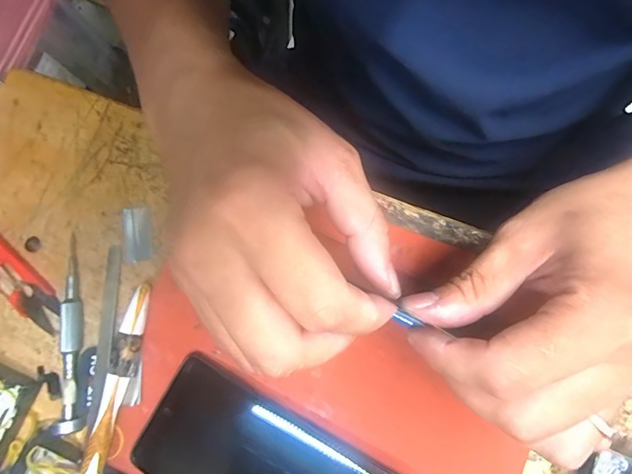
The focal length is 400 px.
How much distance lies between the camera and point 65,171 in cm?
30.0

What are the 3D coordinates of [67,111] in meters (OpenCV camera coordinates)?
(-0.181, -0.092, 0.307)

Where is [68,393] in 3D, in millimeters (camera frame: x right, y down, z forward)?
(-154, 98, 263)

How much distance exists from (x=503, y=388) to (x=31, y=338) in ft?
0.959

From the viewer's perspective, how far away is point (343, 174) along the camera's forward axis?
0.549 ft

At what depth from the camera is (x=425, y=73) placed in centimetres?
27.7

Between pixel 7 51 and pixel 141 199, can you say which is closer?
pixel 141 199

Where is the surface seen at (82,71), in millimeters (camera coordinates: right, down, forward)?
(-242, -172, 436)

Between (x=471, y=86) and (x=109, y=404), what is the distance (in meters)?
0.310

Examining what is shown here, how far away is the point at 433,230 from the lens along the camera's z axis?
26.4 centimetres

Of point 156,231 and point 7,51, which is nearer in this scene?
point 156,231

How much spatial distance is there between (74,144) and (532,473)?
1.227ft

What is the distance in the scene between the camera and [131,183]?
0.293m

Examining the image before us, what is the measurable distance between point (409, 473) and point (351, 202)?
173 millimetres

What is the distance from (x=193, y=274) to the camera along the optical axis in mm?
145

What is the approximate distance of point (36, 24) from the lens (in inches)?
14.22

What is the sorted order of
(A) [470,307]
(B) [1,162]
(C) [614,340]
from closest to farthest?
1. (C) [614,340]
2. (A) [470,307]
3. (B) [1,162]

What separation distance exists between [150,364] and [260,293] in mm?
159

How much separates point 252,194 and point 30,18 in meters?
0.358

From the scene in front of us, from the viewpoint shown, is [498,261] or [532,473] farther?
[532,473]

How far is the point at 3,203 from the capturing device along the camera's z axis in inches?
11.83

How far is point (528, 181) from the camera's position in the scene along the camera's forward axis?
0.357 m

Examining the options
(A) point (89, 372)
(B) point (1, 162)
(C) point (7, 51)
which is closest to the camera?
(A) point (89, 372)
